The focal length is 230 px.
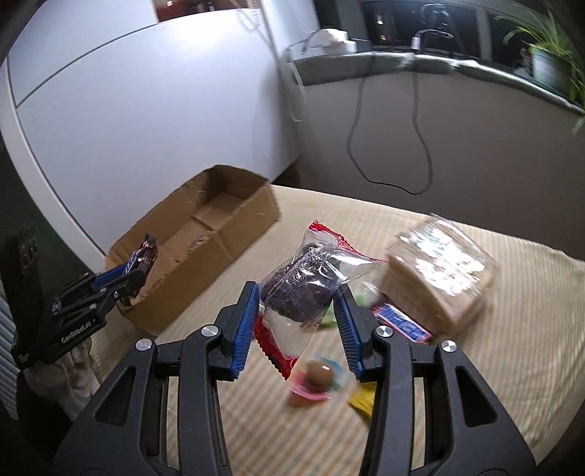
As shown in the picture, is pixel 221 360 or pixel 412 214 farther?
pixel 412 214

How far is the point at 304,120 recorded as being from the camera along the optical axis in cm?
59.1

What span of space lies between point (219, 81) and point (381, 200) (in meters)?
0.54

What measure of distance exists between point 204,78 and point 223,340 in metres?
0.50

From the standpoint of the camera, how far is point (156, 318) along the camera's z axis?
211 mm

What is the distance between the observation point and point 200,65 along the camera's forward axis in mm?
350

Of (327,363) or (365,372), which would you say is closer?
(365,372)

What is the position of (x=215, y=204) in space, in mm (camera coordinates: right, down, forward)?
(-140, -48, 384)

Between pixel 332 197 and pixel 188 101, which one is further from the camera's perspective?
pixel 188 101

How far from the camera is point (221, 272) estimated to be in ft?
0.90

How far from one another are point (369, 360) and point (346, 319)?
0.95 inches

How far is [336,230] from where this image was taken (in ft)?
0.93

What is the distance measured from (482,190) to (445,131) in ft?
0.61

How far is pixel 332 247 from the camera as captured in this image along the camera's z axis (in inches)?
5.33

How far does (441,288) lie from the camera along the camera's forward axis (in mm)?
163

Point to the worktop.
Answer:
(512,329)

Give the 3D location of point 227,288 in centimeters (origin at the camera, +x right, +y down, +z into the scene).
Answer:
(-8.0, 6.9, 25.8)

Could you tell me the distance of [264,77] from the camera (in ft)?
1.63
